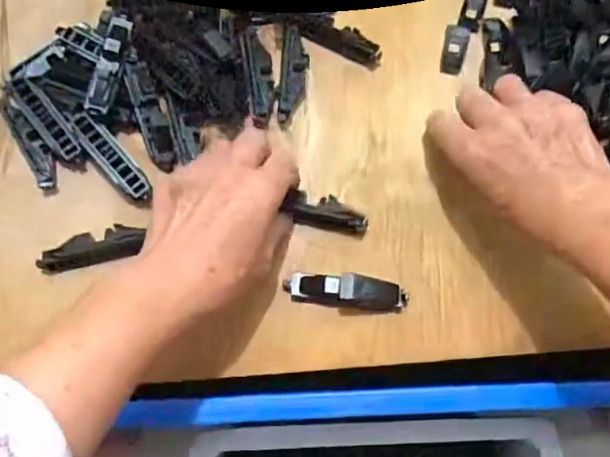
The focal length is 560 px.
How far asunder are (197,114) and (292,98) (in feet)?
0.234

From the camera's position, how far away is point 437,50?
0.443 meters

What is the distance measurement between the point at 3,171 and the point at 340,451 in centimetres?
35.8

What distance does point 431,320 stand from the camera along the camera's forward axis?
384 millimetres

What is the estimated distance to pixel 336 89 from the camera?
0.438 meters

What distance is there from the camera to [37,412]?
0.772 ft

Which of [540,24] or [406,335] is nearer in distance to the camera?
[406,335]

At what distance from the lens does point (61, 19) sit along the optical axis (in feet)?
1.531

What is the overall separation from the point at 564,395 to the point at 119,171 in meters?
0.346

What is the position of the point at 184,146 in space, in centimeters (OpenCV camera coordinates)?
(-8.9, -6.1, 41.5)

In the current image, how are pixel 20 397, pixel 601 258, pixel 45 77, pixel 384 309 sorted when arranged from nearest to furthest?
pixel 20 397, pixel 601 258, pixel 384 309, pixel 45 77

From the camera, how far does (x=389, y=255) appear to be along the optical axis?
15.72 inches

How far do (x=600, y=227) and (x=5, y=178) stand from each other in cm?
39.5

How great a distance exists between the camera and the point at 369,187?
414 millimetres

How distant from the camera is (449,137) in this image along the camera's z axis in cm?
37.0

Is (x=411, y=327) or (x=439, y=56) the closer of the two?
(x=411, y=327)

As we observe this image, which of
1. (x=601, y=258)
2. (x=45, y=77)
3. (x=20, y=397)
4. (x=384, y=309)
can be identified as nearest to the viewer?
(x=20, y=397)

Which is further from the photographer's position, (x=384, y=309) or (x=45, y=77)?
(x=45, y=77)

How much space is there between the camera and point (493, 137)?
343 mm

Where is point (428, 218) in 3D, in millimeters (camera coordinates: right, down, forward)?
(90, -7, 406)

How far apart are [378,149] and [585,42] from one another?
17.6 cm

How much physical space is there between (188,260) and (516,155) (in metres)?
0.200

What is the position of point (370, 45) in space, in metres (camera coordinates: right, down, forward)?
(0.051, -0.142, 0.437)
